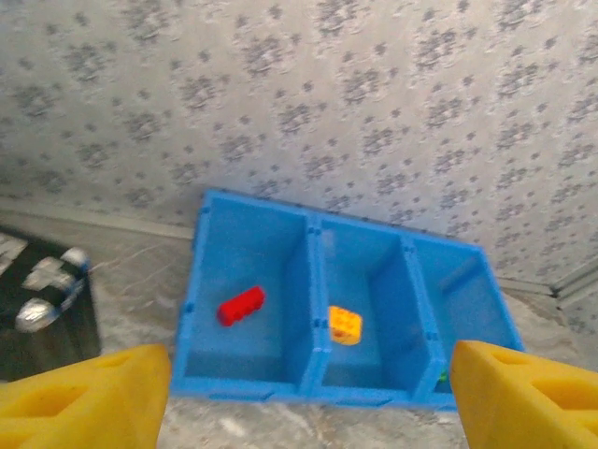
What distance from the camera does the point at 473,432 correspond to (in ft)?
0.27

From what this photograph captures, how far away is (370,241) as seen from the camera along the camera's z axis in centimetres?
57.0

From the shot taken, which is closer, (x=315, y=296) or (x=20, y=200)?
(x=315, y=296)

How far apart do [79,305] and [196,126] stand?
0.822 ft

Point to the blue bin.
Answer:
[199, 271]

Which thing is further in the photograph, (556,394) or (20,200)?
(20,200)

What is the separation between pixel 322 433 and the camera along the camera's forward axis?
0.46 metres

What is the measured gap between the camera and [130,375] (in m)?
0.07

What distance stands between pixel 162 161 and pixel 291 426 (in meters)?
0.38

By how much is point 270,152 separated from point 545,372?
44.6 cm

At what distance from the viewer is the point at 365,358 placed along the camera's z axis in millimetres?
535

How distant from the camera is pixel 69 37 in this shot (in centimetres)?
36.0

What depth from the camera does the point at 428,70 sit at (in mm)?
410

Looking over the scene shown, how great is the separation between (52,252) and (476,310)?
1.885ft

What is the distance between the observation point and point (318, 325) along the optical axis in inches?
16.59

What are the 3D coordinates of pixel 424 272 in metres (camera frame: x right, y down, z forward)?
(0.213, 0.084, 0.644)

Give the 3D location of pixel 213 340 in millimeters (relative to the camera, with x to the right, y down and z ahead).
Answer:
(-117, 151, 477)

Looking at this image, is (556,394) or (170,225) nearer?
(556,394)
